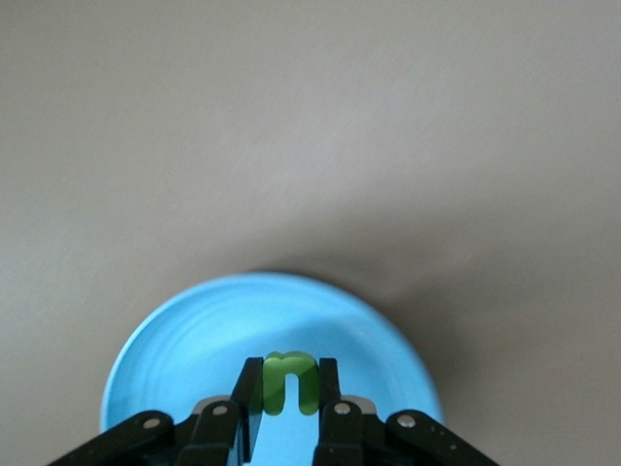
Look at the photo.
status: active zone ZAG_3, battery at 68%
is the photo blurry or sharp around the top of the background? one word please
blurry
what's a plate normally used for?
it's normally used for serving or holding food.
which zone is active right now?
the active zone is ZAG_3.
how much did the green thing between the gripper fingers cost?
i can't tell its price from the photo.
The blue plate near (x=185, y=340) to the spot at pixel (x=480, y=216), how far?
From the blue plate near (x=185, y=340) to the spot at pixel (x=480, y=216) it is 19.0 cm.
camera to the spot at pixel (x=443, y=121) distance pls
The depth of the spot at pixel (x=443, y=121) is 21.0 cm.
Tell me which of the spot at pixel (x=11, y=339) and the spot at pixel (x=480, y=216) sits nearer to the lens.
The spot at pixel (x=11, y=339) and the spot at pixel (x=480, y=216) differ in depth, and the closer of them is the spot at pixel (x=480, y=216).
